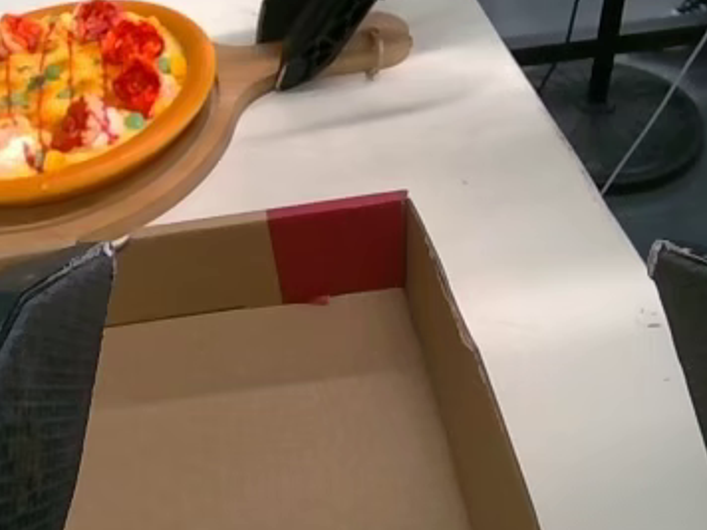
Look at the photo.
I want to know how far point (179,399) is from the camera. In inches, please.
10.8
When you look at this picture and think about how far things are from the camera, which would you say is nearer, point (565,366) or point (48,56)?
point (565,366)
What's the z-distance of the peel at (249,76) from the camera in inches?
15.5
